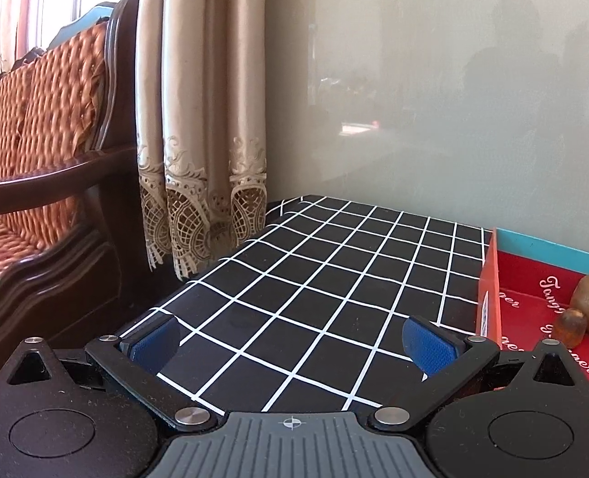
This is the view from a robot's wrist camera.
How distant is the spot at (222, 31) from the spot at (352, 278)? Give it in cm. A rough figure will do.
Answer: roughly 43 cm
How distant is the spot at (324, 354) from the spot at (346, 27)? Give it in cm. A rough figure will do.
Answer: roughly 48 cm
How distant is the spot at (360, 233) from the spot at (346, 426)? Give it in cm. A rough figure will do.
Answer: roughly 35 cm
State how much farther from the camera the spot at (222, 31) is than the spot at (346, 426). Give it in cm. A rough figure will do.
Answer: roughly 40 cm
